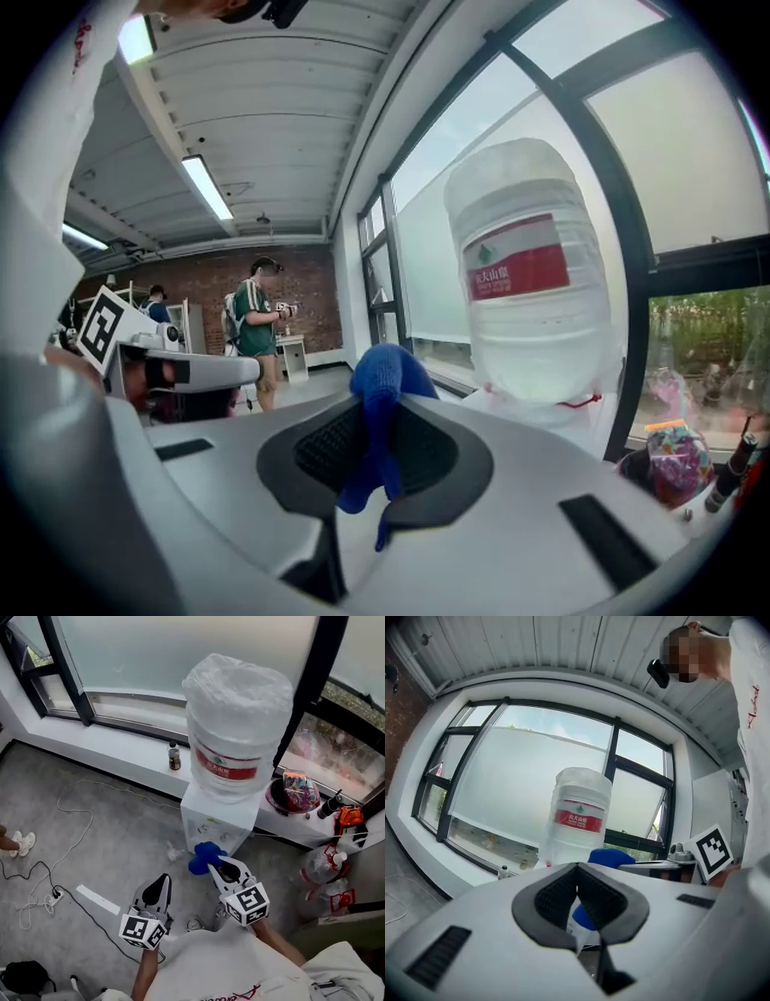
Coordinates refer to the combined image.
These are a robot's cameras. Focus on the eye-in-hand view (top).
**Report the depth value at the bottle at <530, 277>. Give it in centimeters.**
20.1 cm

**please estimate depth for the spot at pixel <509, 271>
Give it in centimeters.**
22.2 cm

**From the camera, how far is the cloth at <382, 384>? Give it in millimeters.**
92 mm

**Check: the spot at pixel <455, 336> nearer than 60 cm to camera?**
No

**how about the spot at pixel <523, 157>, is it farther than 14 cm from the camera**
Yes

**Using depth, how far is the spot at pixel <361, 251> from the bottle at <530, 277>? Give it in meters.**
2.711 m

